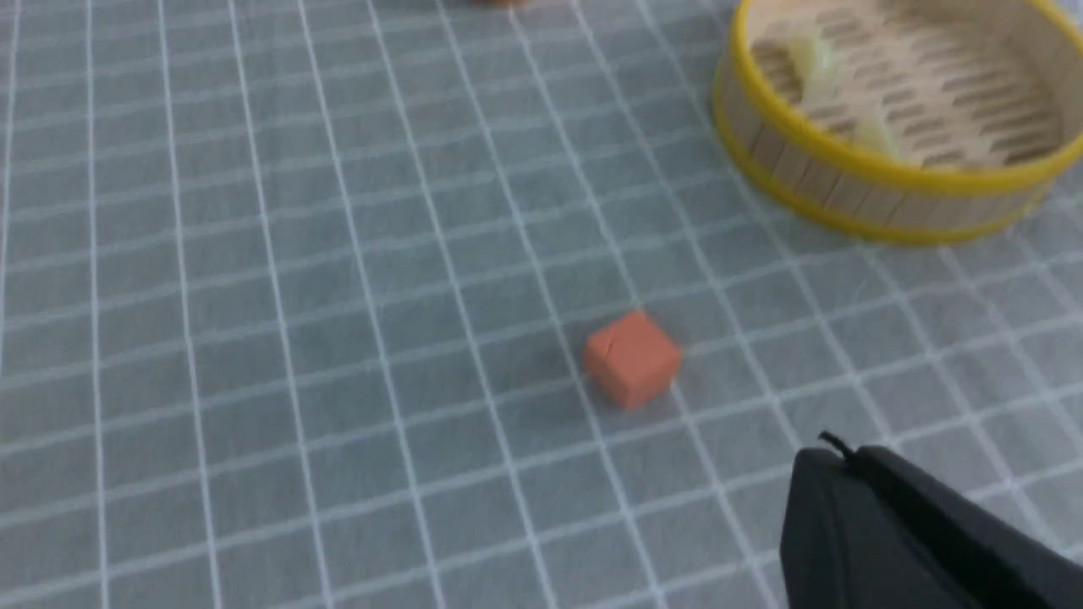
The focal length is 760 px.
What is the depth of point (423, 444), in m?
0.389
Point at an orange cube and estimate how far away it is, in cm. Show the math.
Position in the image: (631, 359)
Edges: (602, 388), (662, 329)
Size in pixels = √((662 − 602)² + (388 − 329)²) = 84 px
Physical size ≈ 4.3 cm
Distance from the camera = focal length × physical size ÷ size in pixels = 760 × 4.3 ÷ 84 = 38.9 cm
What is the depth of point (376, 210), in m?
0.466
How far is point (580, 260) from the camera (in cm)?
45.2
